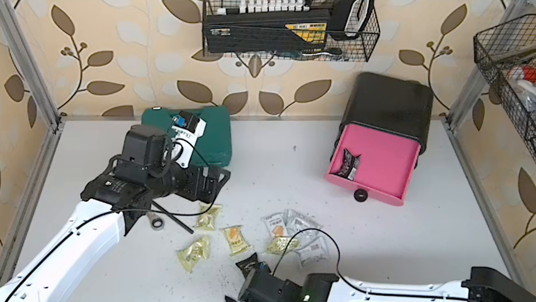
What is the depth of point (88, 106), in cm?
123.6
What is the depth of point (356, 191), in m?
0.935
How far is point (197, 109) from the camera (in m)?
1.212
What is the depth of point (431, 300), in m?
0.490
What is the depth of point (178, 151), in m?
0.720
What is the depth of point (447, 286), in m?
0.495
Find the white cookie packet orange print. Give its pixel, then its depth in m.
(276, 223), 0.993 m
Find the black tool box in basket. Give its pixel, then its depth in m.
(254, 26), 0.834 m
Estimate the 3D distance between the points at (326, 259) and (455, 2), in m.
0.669
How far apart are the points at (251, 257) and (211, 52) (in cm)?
46.0
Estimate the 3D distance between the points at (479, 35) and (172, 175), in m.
0.686
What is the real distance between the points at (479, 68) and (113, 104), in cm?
93.6
